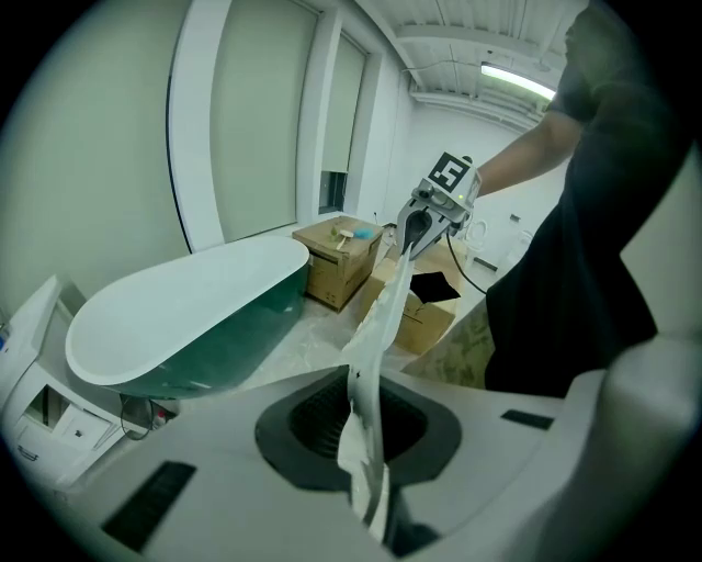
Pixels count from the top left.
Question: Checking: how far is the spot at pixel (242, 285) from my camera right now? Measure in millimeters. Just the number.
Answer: 1043

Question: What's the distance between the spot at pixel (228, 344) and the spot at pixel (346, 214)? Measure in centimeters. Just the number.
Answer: 227

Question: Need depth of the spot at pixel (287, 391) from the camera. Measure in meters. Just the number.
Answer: 0.07

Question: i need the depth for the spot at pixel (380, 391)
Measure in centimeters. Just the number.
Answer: 8

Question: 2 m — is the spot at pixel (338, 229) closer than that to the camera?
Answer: Yep

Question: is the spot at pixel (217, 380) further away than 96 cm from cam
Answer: Nope

